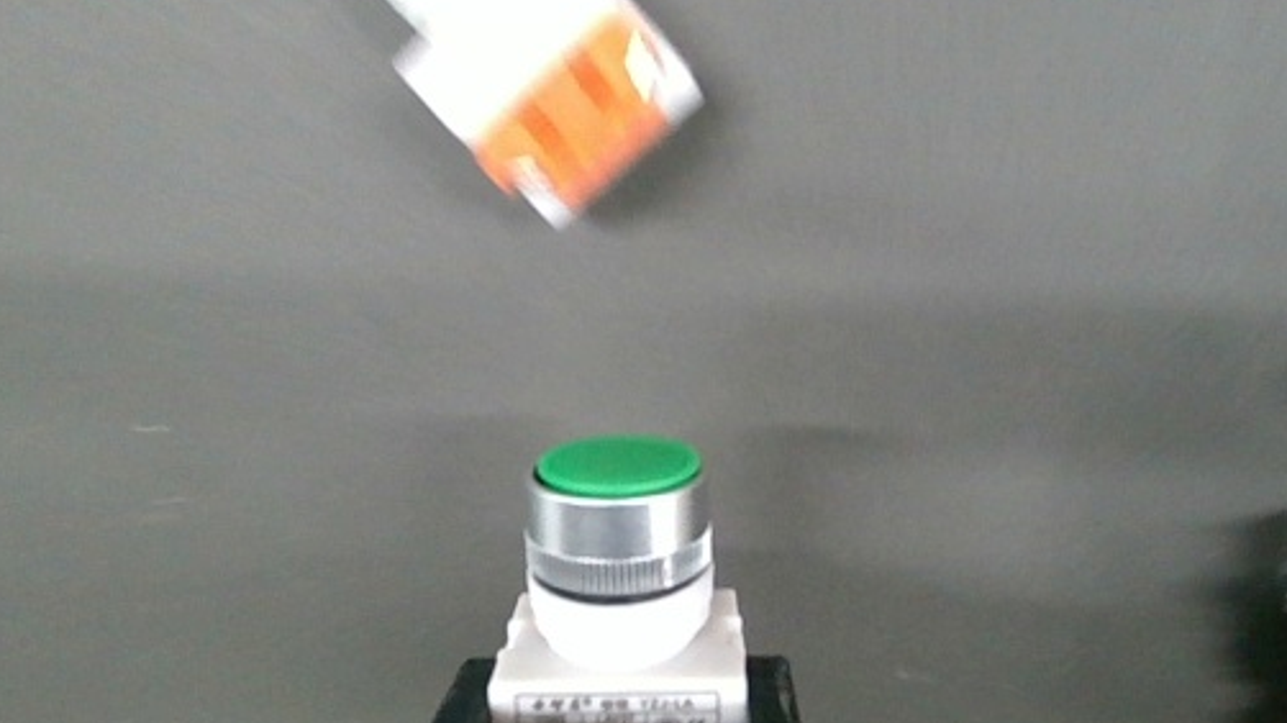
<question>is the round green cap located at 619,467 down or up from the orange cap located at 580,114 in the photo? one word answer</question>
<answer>down</answer>
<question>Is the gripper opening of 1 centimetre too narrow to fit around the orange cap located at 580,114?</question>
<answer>yes</answer>
